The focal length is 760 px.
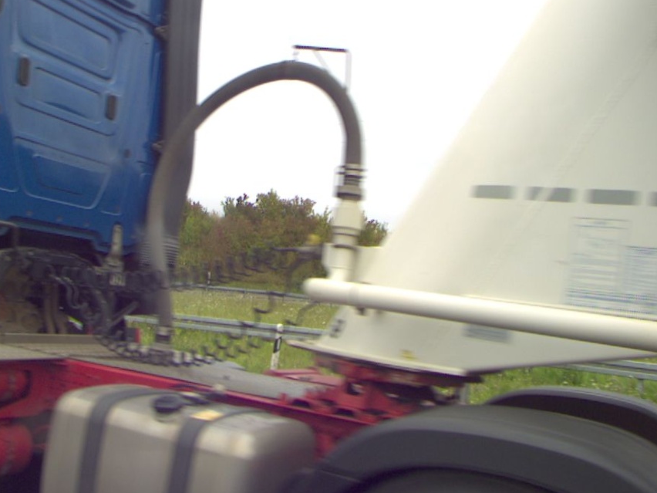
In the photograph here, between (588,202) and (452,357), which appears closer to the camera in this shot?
(588,202)

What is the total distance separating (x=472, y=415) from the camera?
3.36 metres

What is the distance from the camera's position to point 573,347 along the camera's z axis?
2869 millimetres

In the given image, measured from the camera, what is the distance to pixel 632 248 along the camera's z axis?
112 inches

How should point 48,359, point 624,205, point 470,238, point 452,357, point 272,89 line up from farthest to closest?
point 272,89 → point 48,359 → point 470,238 → point 452,357 → point 624,205

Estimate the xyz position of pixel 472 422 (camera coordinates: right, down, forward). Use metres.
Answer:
(0.56, 0.67, 3.05)

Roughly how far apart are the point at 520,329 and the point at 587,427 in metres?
1.22

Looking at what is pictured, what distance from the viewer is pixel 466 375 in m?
3.00

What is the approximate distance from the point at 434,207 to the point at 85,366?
6.04ft

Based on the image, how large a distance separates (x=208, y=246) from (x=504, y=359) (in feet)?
8.14

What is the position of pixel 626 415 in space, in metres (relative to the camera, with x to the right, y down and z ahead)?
(1.36, 0.76, 3.67)

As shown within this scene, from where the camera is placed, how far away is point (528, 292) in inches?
116

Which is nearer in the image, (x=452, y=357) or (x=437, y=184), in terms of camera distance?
(x=452, y=357)

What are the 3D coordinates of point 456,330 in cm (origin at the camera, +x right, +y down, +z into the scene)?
(50, 32, 309)

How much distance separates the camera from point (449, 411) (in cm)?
360

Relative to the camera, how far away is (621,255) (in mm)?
2884

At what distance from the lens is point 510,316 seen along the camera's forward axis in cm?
274

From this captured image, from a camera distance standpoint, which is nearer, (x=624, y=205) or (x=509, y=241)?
(x=624, y=205)

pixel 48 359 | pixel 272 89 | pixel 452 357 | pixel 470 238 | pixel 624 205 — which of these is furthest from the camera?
pixel 272 89

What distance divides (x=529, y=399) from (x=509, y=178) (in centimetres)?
86

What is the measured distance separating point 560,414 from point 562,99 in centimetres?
145

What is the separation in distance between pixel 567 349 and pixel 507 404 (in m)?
0.38

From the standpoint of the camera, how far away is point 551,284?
9.59 feet
